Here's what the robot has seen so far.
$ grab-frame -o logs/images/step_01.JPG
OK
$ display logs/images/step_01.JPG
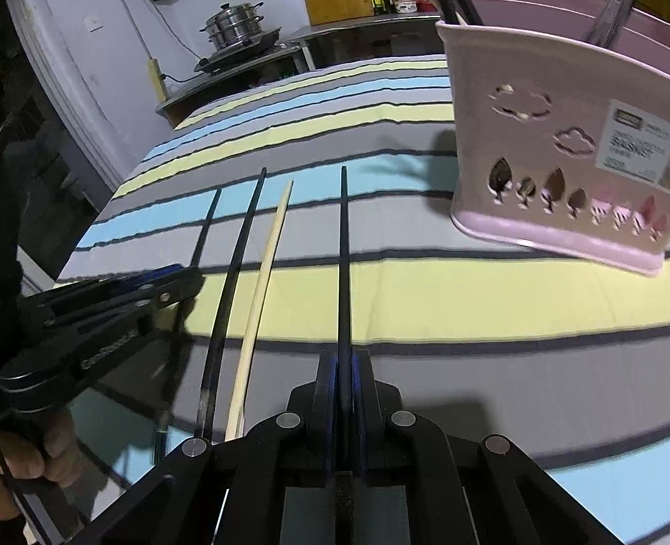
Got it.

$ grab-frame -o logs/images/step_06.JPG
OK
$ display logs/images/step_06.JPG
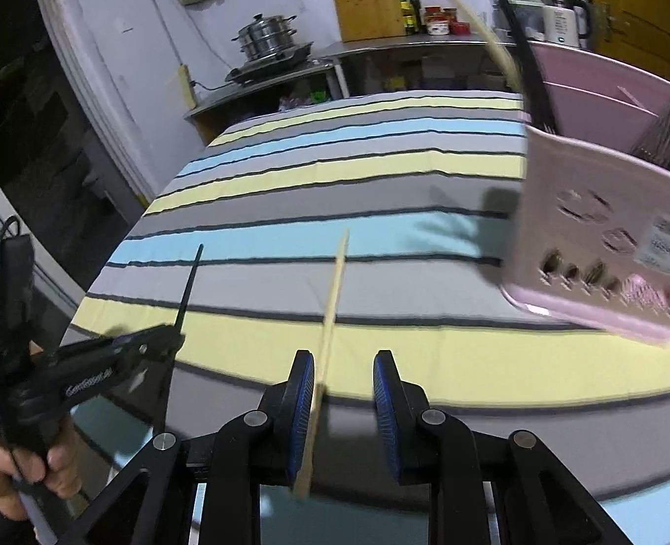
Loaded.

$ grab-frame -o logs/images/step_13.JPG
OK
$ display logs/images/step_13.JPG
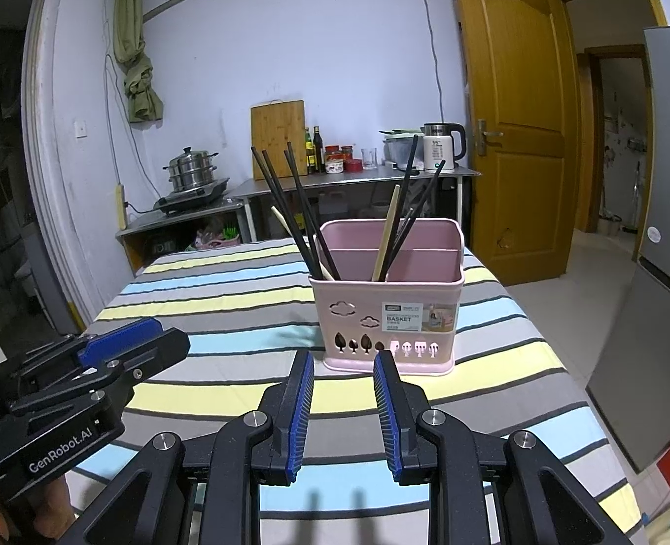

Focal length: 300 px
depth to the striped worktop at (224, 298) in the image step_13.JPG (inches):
19.5
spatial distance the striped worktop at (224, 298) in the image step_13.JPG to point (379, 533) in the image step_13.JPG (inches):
16.9
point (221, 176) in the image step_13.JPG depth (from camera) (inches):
66.0
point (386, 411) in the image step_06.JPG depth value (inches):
3.3
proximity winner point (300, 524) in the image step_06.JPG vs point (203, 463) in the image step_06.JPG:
point (203, 463) in the image step_06.JPG
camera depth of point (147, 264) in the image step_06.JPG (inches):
12.3
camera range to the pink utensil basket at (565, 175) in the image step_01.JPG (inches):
4.0
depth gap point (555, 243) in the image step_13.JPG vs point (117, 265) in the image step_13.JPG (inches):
10.9
